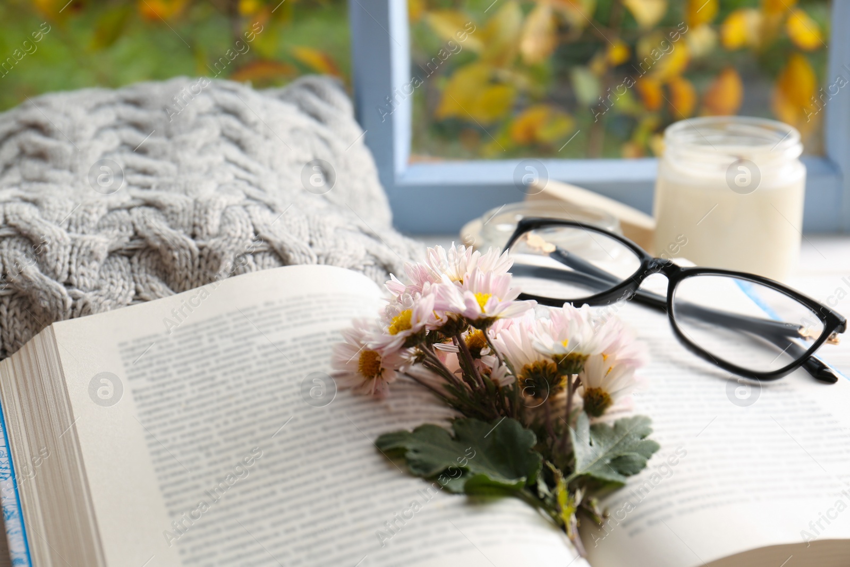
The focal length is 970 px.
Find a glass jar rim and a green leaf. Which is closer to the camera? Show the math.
Glass jar rim: pixel (733, 136), depth ≈ 47.3 cm
Green leaf: pixel (470, 454), depth ≈ 31.1 cm
Compare the depths: 31.1 < 47.3
Answer: green leaf
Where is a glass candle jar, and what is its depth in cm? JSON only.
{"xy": [731, 193], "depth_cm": 43.4}
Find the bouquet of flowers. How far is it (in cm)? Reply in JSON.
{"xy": [503, 386], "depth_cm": 32.9}
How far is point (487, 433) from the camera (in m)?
0.315
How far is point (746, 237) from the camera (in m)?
0.438
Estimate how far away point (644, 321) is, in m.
0.391
